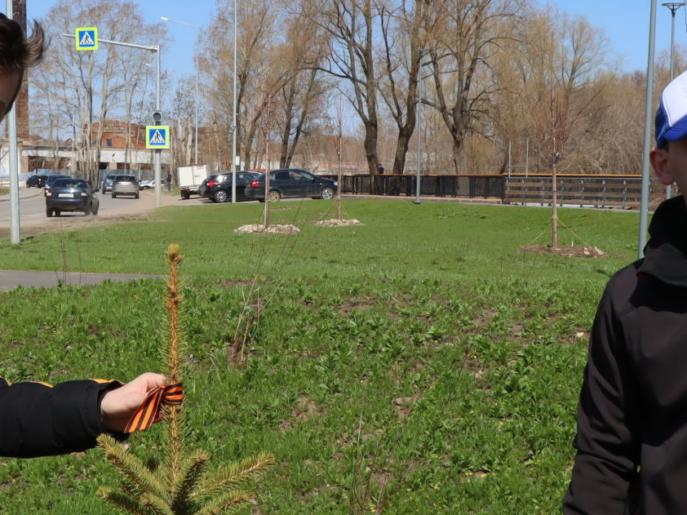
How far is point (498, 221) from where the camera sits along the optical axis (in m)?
31.0

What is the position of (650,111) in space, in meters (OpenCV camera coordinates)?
(8.04, -3.86, 31.94)

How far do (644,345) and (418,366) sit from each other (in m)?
4.12

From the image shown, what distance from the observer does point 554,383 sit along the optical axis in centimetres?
628

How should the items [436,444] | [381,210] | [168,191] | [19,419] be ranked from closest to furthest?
[19,419]
[436,444]
[381,210]
[168,191]

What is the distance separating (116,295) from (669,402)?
6.30 metres

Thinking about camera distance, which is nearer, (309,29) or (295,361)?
(295,361)

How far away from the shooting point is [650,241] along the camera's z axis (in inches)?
104

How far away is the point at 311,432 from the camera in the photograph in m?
5.95

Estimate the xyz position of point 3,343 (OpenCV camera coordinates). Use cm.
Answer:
(-219, 55, 716)

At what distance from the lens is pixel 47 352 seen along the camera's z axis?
277 inches

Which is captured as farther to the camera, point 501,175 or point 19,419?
point 501,175

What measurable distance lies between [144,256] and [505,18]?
38002mm

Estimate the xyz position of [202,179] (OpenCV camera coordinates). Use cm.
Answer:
(-862, -480, 6955)

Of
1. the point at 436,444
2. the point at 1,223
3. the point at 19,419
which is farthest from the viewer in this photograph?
the point at 1,223

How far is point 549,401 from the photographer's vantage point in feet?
20.1

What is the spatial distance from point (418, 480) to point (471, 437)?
0.47 metres

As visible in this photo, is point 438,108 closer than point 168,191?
Yes

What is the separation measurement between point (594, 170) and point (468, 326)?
5691cm

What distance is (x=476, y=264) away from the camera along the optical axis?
17212mm

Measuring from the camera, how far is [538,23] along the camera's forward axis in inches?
2247

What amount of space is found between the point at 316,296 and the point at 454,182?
143ft

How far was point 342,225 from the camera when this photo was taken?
28.3 metres
